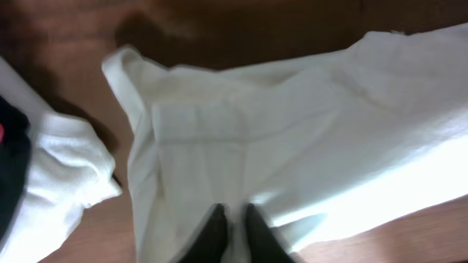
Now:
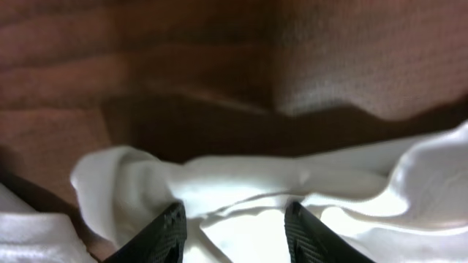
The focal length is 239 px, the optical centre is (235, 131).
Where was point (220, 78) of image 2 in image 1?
[191, 16]
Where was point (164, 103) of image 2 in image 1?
[159, 34]
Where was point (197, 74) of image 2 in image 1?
[177, 14]
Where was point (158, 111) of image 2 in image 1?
[155, 39]
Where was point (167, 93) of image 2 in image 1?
[160, 27]
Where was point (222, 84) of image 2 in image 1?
[192, 20]
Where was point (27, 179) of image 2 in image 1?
[64, 99]
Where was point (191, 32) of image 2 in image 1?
out of view
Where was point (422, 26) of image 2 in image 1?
out of view
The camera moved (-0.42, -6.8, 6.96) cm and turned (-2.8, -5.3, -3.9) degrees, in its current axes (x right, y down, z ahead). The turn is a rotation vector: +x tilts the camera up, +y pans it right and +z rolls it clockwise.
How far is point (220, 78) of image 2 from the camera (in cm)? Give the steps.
Same point in image 1: (191, 16)
Lens distortion: small
Corrected for the turn = (191, 16) rotated by (2.8, 5.3, 3.9) degrees = (221, 1)
Shift in y = 1 − 78 = -77 px
Pixels from centre = 1 − 131 = -130 px
Depth = (focal length × move down − pixels from centre × move ahead) / shift = (239 × (-6.8) − (-130) × 6.96) / (-77) = (-1625.2 − (-904.8)) / (-77) = -720.4 / (-77) = 9.4 cm
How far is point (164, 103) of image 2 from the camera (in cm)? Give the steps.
Same point in image 1: (159, 34)
Lens distortion: small
Corrected for the turn = (159, 34) rotated by (2.8, 5.3, 3.9) degrees = (188, 18)
Shift in y = 18 − 103 = -85 px
Pixels from centre = 18 − 131 = -113 px
Depth = (focal length × move down − pixels from centre × move ahead) / shift = (239 × (-6.8) − (-113) × 6.96) / (-85) = (-1625.2 − (-786.48)) / (-85) = -838.72 / (-85) = 9.9 cm
